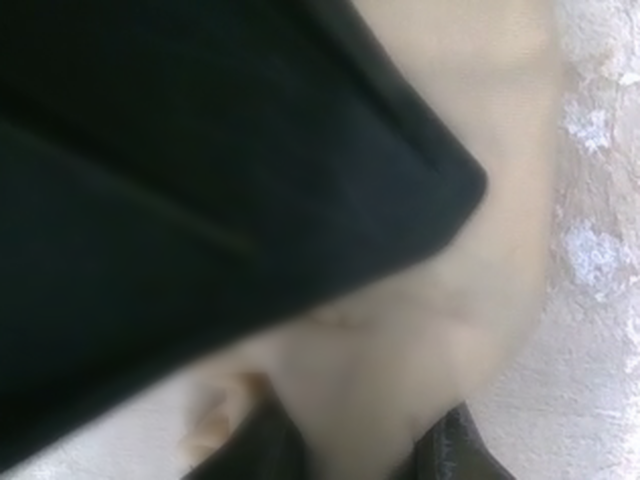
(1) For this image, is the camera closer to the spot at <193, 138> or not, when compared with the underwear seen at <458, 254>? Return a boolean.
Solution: True
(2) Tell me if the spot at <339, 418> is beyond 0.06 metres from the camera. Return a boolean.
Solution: True
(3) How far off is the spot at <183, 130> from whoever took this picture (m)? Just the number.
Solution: 0.078
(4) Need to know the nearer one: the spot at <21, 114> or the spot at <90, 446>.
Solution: spot at <21, 114>
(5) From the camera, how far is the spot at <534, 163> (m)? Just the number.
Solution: 0.113
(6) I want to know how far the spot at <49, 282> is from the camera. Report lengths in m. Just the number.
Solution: 0.079
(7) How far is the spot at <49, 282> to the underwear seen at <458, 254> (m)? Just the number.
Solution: 0.054
